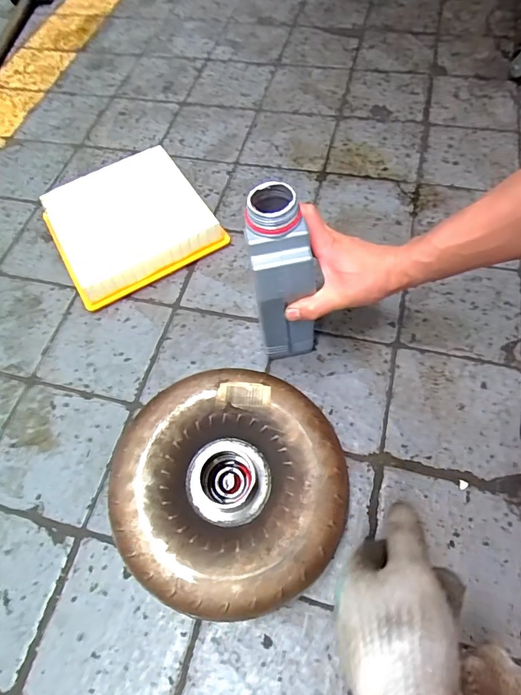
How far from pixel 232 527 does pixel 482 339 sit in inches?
15.37

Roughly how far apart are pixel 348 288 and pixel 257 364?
16.9 centimetres

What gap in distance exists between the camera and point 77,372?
58.8 cm

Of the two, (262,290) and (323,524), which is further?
(262,290)

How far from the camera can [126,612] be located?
45.0 cm

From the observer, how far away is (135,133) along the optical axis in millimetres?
824

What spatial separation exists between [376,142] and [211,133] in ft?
0.978

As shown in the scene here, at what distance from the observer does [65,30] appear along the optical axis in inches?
40.22

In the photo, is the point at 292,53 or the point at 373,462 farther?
the point at 292,53

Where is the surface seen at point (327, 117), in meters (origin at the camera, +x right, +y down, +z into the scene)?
(0.123, -0.422, 0.807)

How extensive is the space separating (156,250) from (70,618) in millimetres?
451

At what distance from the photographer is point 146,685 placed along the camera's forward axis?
16.51 inches

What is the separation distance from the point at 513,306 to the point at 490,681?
0.432m

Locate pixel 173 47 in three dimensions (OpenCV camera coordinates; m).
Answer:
(-0.191, -0.655, 0.961)

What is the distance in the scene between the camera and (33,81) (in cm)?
93.6

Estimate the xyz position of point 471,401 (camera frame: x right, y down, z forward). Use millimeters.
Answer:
(253, 65, 528)

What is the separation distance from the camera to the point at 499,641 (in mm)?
414

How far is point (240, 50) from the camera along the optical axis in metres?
0.936

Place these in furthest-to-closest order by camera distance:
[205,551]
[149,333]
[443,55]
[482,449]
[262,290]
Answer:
[443,55], [149,333], [482,449], [262,290], [205,551]

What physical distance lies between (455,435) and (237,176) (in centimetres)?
53.2

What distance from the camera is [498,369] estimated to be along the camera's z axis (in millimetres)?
546

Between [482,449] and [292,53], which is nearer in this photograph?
[482,449]

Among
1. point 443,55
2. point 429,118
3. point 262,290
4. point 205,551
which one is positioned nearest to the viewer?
point 205,551
